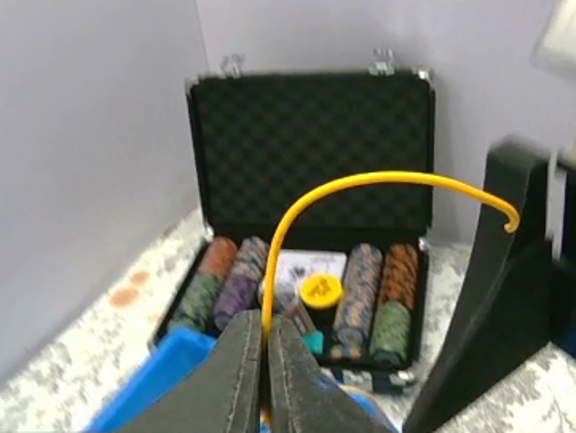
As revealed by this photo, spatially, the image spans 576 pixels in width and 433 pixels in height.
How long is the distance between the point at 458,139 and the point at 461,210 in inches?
4.19

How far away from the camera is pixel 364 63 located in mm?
795

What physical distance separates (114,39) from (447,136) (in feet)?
1.407

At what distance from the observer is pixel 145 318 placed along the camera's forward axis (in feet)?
2.573

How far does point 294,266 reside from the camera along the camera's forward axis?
2.586 feet

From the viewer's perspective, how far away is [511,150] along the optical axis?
0.726 ft

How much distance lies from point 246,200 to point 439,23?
31.7 centimetres

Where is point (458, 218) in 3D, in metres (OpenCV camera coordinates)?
(0.228, 0.003, 0.846)

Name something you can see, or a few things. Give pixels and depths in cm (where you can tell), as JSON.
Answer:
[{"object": "yellow cable", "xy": [383, 176]}, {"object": "open black case", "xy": [313, 154], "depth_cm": 77.8}]

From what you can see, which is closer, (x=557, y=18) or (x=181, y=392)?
(x=181, y=392)

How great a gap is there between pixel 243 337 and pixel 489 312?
5.41 inches

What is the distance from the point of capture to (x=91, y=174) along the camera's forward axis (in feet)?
2.584

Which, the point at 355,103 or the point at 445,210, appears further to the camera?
the point at 445,210

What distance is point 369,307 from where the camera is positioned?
693 millimetres

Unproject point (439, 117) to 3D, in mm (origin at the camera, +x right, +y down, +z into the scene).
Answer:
(184, -120, 777)

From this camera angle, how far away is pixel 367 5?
2.469 ft

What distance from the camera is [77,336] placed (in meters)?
0.774
